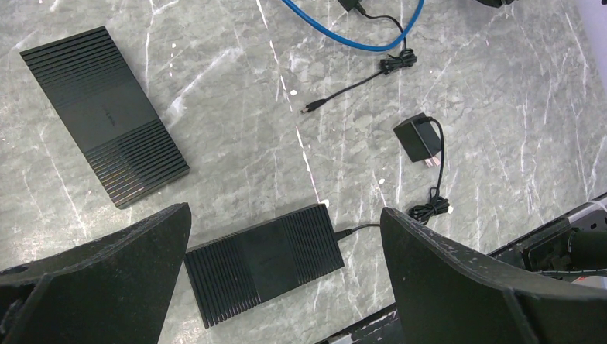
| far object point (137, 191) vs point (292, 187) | point (292, 187) |
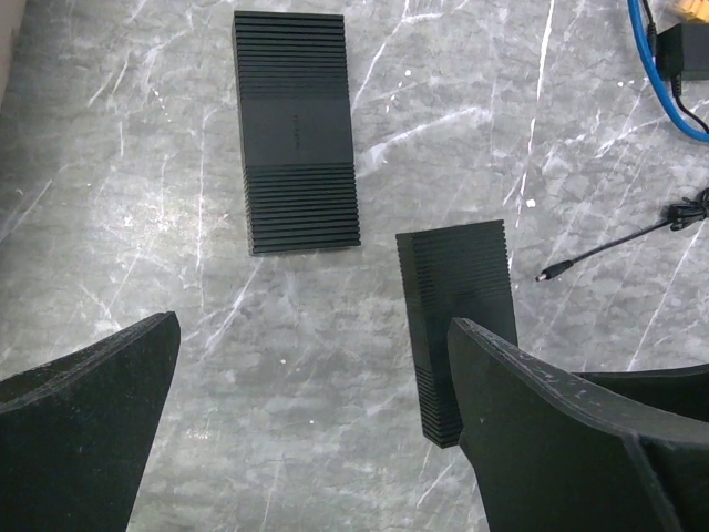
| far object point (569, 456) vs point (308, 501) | point (308, 501) |
